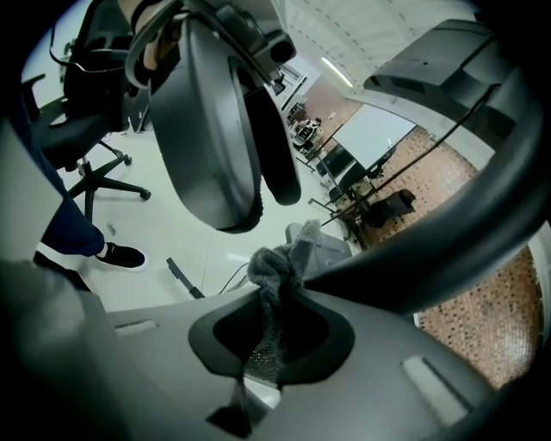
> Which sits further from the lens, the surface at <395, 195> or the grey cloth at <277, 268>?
The surface at <395, 195>
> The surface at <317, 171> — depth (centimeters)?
About 283.8 centimetres
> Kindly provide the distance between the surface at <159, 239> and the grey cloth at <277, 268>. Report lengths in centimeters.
About 82.0 centimetres
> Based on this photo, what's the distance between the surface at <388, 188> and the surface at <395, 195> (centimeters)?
About 36.4 centimetres
